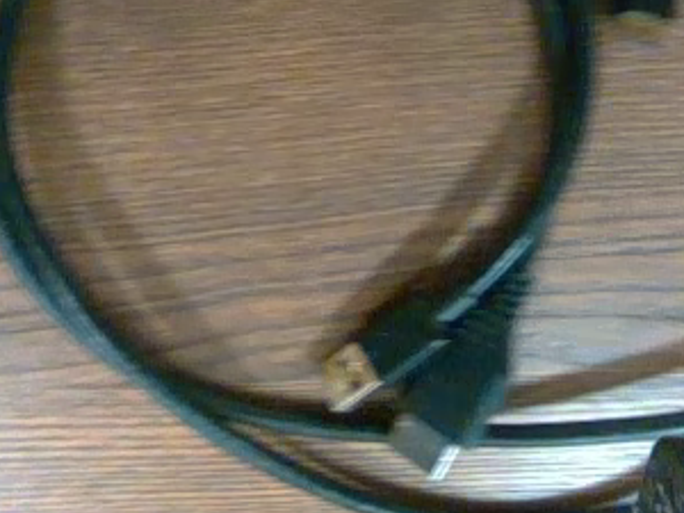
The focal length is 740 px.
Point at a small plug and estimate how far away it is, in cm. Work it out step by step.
Position in the image: (400, 338)
Edges: (329, 400), (435, 309)
Span in pixels = √((435 - 329)² + (400 - 309)²) = 140 px
Actual span ≈ 3.4 cm
Depth = focal length · actual span / span in pixels = 740 · 3.4 / 140 = 18.0 cm
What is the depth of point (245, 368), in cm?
18.1
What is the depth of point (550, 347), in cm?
18.4
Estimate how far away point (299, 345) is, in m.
0.181
